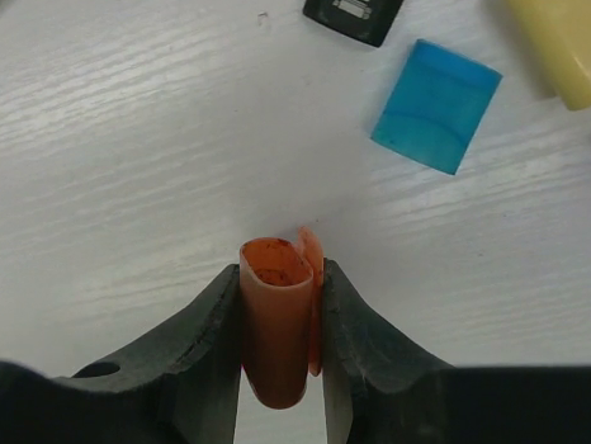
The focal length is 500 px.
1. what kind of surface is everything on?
a pale, whitish surface with faint streaks
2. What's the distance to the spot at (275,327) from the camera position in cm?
Depth: 12 cm.
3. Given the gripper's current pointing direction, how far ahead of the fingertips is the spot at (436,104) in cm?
That'd be 3 cm.
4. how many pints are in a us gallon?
8 pints
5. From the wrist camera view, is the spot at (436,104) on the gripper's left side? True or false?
False.
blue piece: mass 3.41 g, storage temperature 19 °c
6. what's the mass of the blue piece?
3.41 g
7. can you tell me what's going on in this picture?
a dark two-fingered gripper is holding an orange, rolled-looking piece over a pale surface, with a blue piece and parts of a black item and a yellow item further back.
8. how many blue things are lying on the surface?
just one
